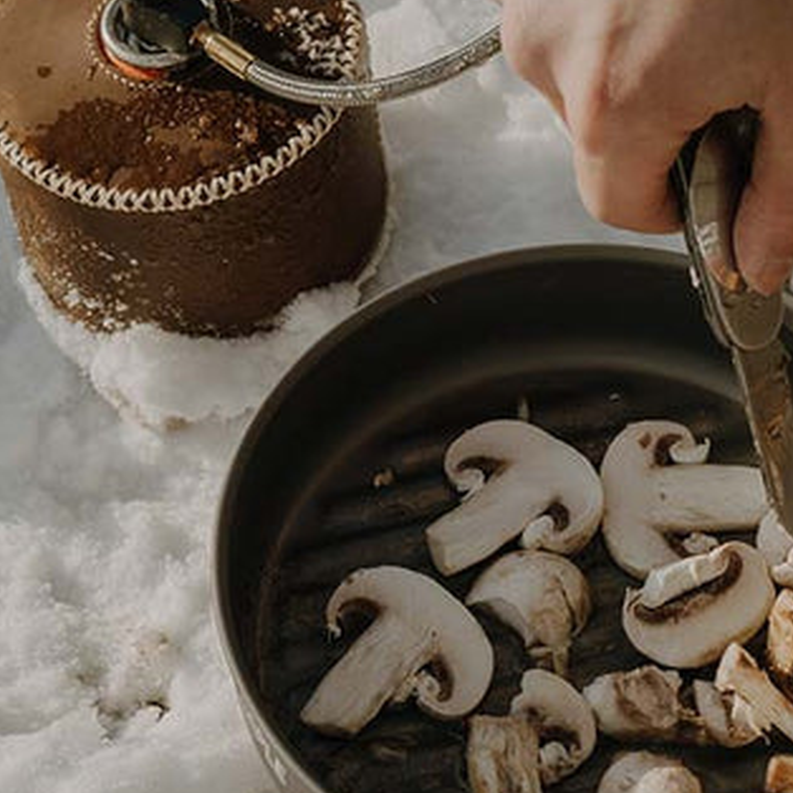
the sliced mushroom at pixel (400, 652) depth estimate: 68.4 centimeters.
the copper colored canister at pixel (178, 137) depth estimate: 72.5 centimeters.
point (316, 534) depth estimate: 72.2 centimeters.
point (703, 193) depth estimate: 59.2 centimeters.
